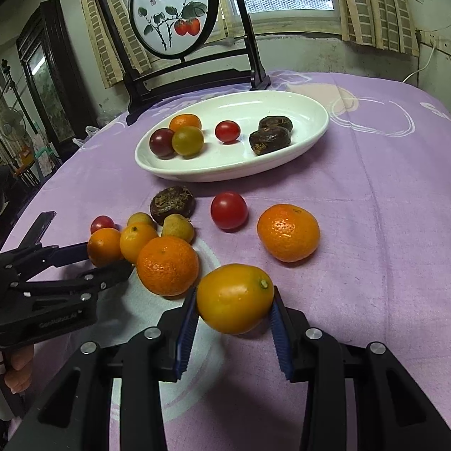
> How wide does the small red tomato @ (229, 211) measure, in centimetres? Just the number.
2.9
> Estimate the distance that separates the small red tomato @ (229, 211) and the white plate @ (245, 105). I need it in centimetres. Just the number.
25.6
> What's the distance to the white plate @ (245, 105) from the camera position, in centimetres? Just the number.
32.2
